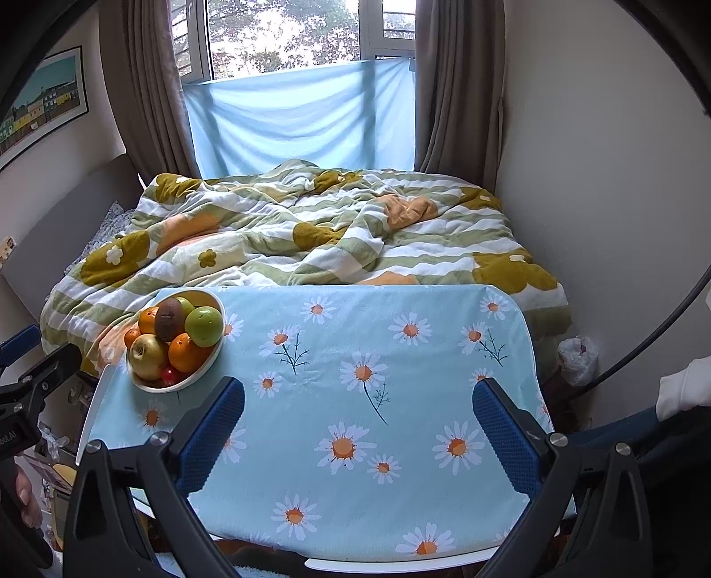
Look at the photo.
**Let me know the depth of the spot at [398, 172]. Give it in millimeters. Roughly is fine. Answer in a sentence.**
In this image, the depth of the spot at [398, 172] is roughly 1208 millimetres.

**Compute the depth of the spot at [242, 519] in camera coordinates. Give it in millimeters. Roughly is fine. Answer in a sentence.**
The scene depth at the spot at [242, 519] is 217 millimetres.

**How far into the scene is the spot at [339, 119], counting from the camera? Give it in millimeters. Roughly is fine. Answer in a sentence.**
Along the camera's viewing axis, the spot at [339, 119] is 1248 millimetres out.

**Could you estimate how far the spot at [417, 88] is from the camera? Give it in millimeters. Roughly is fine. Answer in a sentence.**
The picture puts the spot at [417, 88] at a depth of 999 millimetres.

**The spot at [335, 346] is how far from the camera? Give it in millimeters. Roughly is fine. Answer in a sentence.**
Seen from the camera, the spot at [335, 346] lies at a depth of 381 millimetres.

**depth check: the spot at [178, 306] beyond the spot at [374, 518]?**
yes

